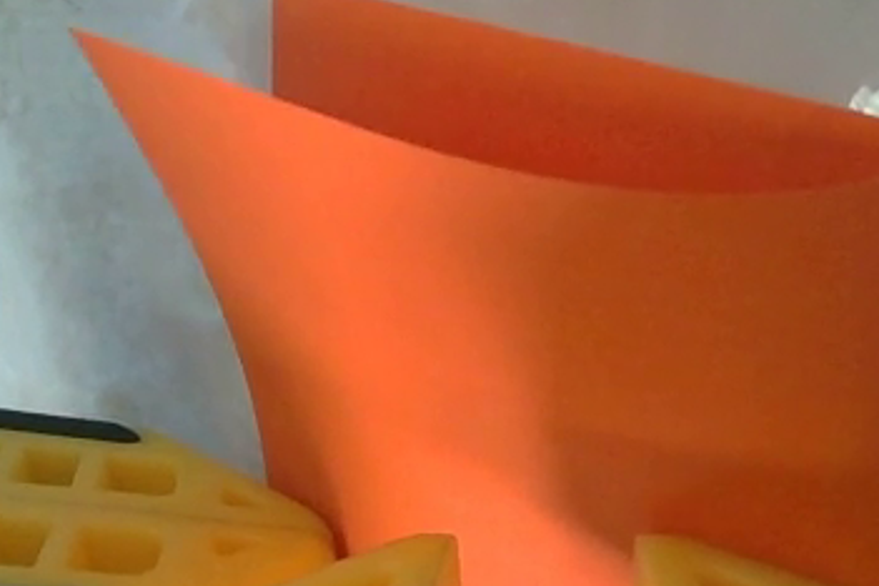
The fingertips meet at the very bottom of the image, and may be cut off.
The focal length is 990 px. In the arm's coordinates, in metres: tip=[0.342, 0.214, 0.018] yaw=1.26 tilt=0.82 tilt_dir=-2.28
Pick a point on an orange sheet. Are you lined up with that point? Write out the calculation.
Orange sheet: pixel (562, 299)
Going straight down, the gripper lands at: (599, 553)
Error right in the image: about -0.001 m
Error up in the image: about 0.027 m
Image right, in the arm's axes = (cos(yaw), sin(yaw)) = (cos(1.26), sin(1.26)) = (0.306, 0.952)
Image up, in the arm's axes = (-sin(yaw), cos(yaw)) = (-0.952, 0.306)
Move = error right * image right + error up * image up = -0.001 * (0.306, 0.952) + 0.027 * (-0.952, 0.306) = (-0.026, 0.007) m
Goal = tip + move = (0.342, 0.214) + (-0.026, 0.007) = (0.316, 0.221) m
Distance to move = sqrt((-0.026)^2 + 0.007^2) = 0.027 m
Lined up (within 0.02 m)? 0.027 >= 0.02, so no
